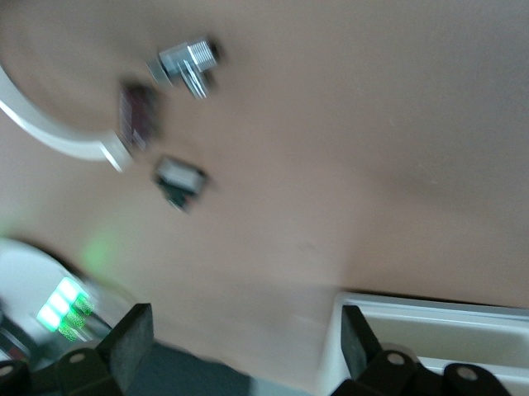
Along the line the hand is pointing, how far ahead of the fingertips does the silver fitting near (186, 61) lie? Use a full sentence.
For the fingertips to be even with the silver fitting near (186, 61), the arm must advance 10.9 cm.

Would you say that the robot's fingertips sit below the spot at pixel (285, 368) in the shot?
No.

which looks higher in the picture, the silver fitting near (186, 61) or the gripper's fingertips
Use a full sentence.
The silver fitting near (186, 61) is higher in the picture.

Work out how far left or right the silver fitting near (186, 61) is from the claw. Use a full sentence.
The side offset from the fingertips to the silver fitting near (186, 61) works out to 5.5 cm left.

